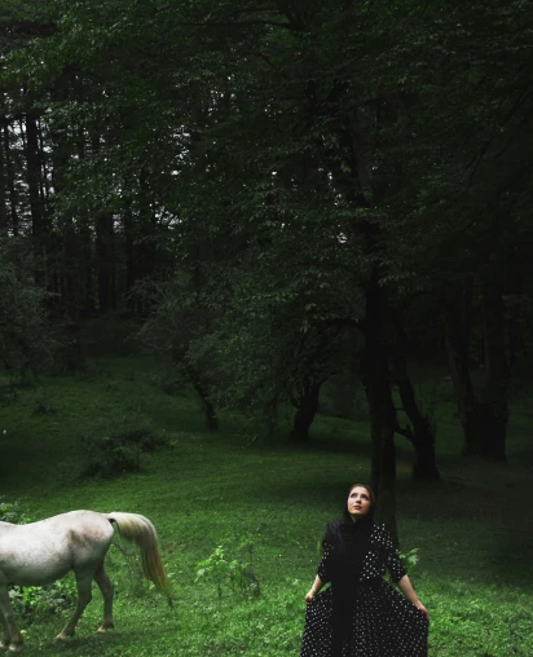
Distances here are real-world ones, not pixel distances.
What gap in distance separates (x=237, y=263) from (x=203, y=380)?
26.2ft

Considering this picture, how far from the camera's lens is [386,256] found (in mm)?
13990

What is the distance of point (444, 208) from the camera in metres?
12.9

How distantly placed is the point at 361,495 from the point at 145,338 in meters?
23.8

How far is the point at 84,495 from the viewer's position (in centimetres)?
2199

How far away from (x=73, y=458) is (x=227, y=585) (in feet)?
46.9

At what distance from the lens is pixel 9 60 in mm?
16352

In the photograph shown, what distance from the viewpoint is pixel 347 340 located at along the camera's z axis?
737 inches

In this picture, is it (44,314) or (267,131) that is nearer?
(267,131)

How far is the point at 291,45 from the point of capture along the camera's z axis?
15023 millimetres

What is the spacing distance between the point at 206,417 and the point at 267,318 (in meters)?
16.0

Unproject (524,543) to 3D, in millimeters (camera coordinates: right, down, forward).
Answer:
(4849, 4051, 17521)

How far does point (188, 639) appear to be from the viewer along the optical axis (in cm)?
892

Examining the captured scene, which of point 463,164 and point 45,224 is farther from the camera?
point 45,224

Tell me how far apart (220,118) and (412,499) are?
9667mm

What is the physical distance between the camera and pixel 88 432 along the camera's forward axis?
2526cm

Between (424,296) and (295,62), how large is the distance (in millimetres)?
4500

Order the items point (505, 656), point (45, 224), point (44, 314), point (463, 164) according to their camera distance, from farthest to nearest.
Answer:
1. point (45, 224)
2. point (44, 314)
3. point (463, 164)
4. point (505, 656)

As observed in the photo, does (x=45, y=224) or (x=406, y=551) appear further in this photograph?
(x=45, y=224)

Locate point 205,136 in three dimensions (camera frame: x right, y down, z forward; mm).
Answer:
(-1025, -3193, 15577)

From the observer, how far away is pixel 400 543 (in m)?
17.0

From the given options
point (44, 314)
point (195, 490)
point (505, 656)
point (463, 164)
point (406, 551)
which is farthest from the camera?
point (44, 314)

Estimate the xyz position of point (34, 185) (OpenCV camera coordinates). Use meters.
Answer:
(-9.88, -6.08, 39.50)
